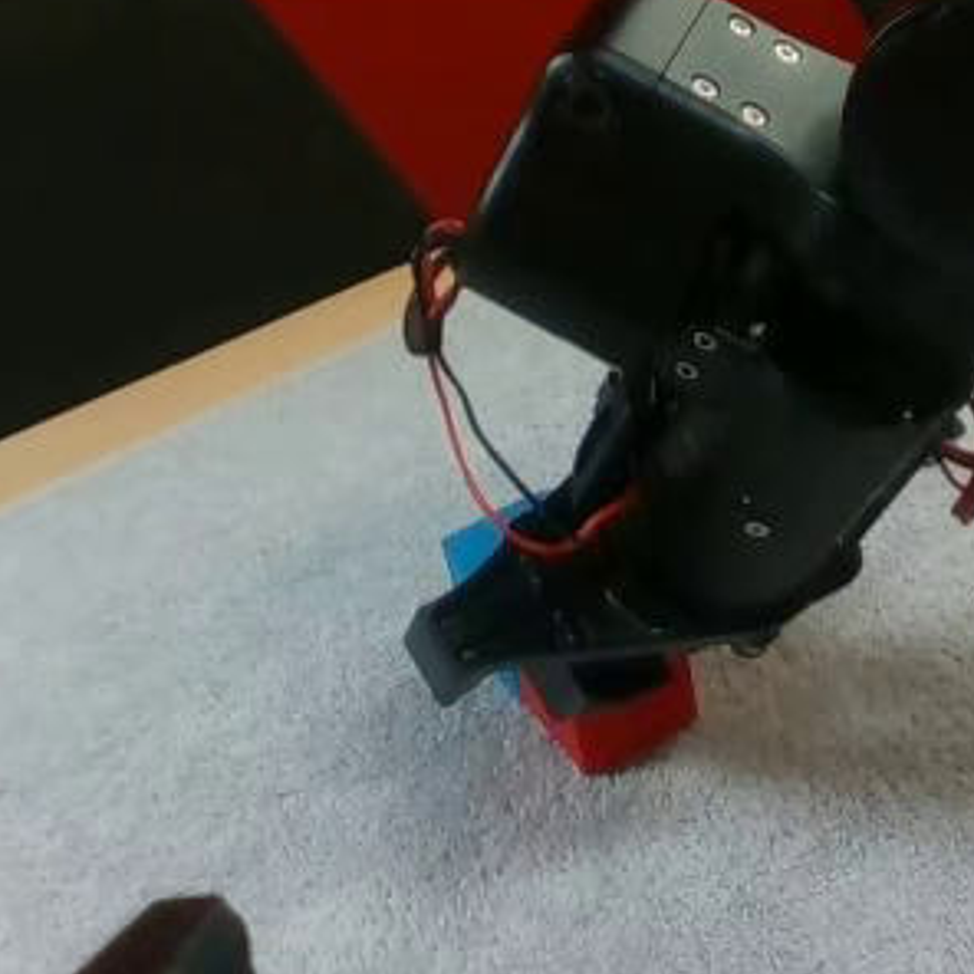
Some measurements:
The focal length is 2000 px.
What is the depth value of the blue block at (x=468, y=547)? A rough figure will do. Approximately 609 millimeters.
